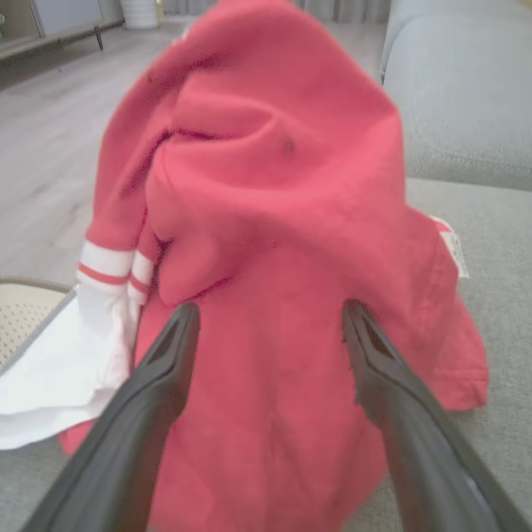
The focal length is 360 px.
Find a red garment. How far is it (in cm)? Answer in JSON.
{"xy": [250, 194], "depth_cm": 9.9}
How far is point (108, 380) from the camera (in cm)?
13.5
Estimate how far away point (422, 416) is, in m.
0.07
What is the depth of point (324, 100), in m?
0.11
